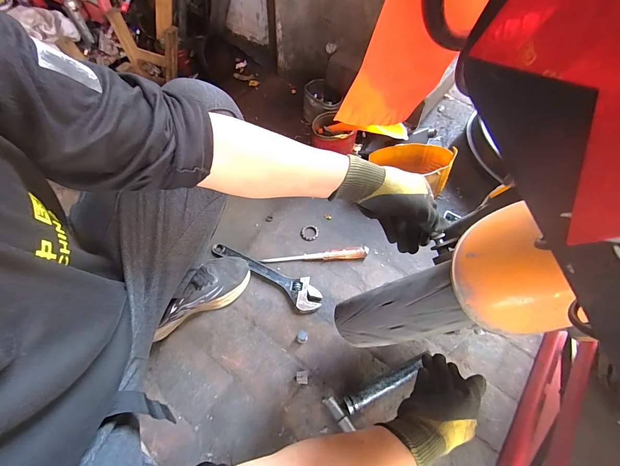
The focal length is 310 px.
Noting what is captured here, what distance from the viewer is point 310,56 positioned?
99.4cm

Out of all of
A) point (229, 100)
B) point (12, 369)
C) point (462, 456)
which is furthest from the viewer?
point (462, 456)

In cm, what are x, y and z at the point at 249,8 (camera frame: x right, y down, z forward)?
(-22.5, -84.0, 114.9)

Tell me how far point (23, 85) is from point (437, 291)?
1.126 ft

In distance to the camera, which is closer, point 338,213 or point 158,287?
point 158,287

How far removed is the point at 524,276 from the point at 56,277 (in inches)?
13.62

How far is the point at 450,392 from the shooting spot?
43.9 cm

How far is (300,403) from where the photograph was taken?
22.60 inches

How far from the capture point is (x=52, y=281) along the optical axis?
22.8 cm

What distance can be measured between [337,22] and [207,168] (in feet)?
2.565

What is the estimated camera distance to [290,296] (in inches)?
26.48

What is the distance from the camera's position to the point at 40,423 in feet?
0.695

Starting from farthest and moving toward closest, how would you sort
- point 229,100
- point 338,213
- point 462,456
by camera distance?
point 338,213 > point 462,456 > point 229,100

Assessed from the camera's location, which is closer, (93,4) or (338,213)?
(338,213)

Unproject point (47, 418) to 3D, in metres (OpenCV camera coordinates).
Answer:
(-0.186, 0.131, 0.218)

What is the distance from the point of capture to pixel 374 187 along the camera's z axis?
15.49 inches

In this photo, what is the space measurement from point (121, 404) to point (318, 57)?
3.310 ft

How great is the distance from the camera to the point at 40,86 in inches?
8.08

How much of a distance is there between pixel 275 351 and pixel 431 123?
2.831 ft

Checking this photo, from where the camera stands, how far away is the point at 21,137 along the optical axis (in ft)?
0.688

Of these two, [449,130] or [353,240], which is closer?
[353,240]

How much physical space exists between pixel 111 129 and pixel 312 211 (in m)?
0.596

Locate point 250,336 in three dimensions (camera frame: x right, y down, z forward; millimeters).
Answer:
(-122, 214, 636)
